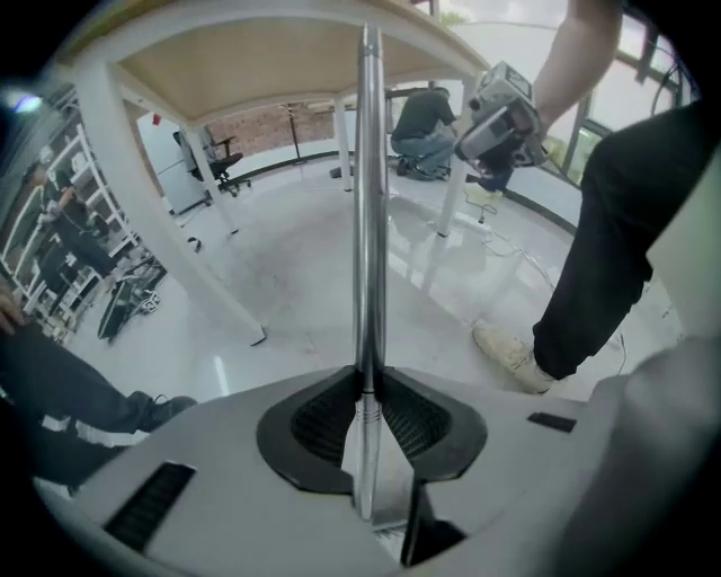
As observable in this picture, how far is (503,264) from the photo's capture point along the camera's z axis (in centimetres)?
62.1

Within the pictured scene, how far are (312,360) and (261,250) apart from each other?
60.9 cm

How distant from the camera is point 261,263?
0.680m

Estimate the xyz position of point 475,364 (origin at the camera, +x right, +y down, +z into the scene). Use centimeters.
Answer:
(29.5, 20.2, 38.1)

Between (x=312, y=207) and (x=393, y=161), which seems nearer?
(x=312, y=207)

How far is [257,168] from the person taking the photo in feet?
7.387

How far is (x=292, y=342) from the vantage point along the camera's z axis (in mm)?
449

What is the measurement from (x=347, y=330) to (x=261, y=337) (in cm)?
25.1

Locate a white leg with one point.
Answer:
[147, 212]

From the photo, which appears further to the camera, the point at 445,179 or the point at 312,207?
the point at 445,179

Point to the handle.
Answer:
(367, 202)

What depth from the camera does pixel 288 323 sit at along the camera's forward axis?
48.5 cm

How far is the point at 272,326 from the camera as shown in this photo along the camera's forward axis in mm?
480

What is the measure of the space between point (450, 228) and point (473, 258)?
19.7cm

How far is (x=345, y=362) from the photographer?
41.0cm

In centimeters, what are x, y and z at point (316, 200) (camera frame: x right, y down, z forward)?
(-34.6, -63.7, 112.4)

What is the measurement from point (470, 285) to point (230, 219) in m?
1.311

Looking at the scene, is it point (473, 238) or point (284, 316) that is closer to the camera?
point (284, 316)

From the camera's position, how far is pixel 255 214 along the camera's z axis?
1054 millimetres
